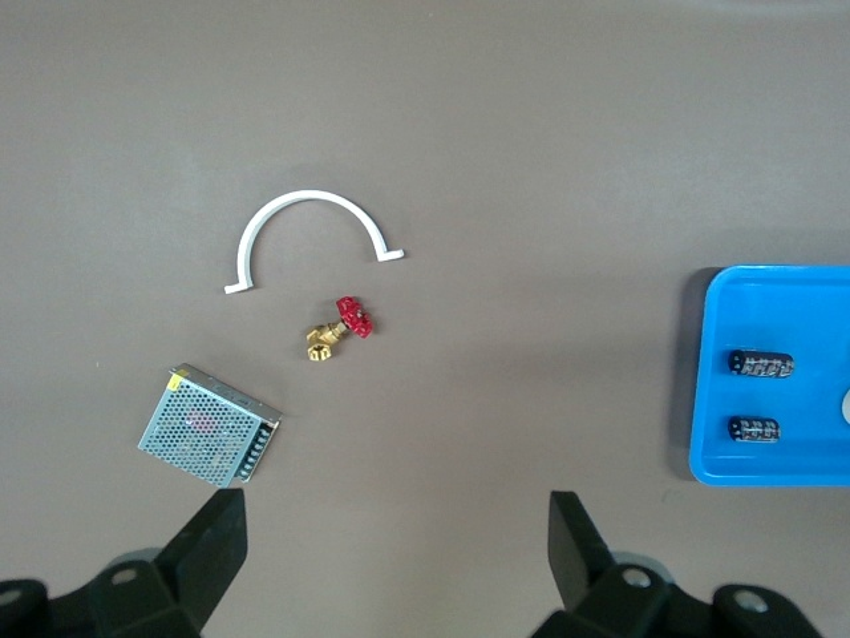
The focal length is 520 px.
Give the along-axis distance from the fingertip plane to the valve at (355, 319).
39.3 centimetres along the approach axis.

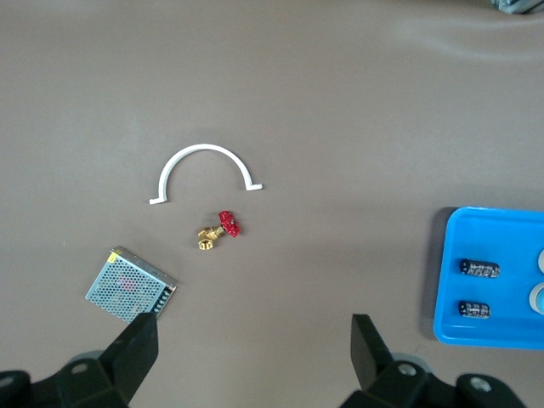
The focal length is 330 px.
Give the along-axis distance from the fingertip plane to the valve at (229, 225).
40.4 centimetres along the approach axis.

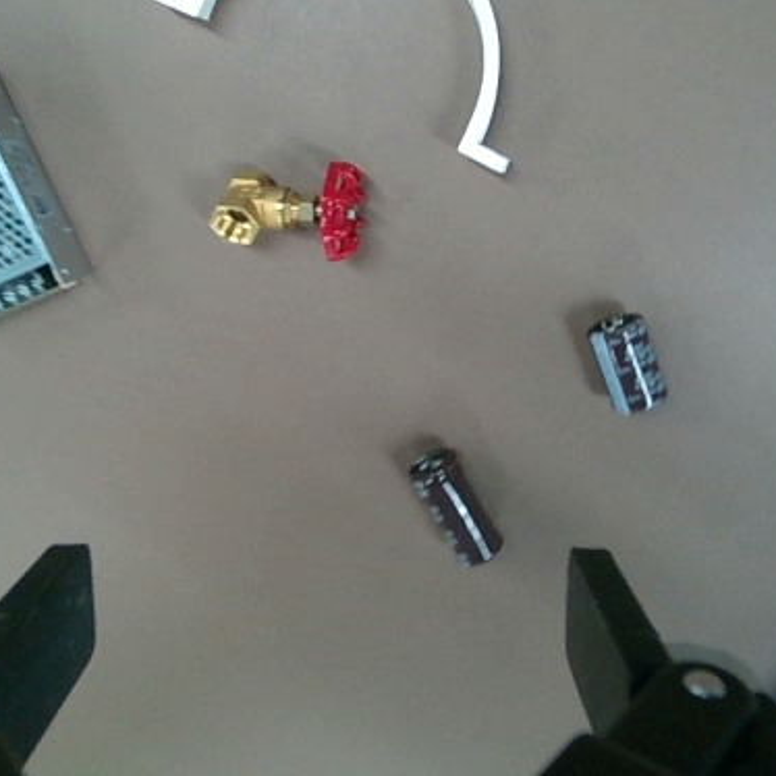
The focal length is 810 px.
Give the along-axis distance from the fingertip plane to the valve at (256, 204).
25.5 centimetres along the approach axis.

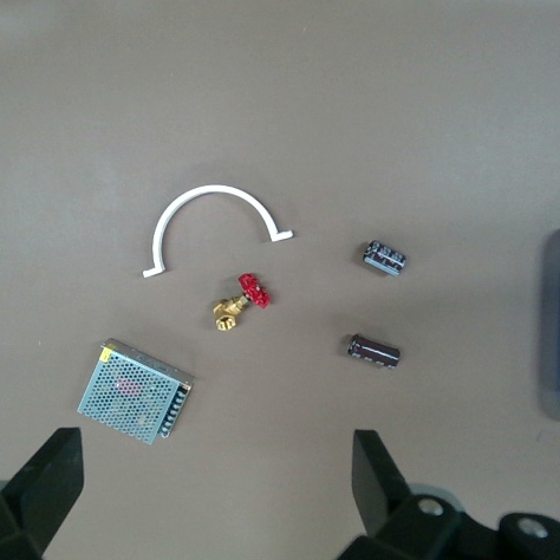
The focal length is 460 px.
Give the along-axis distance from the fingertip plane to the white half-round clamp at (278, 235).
43.0 centimetres along the approach axis.

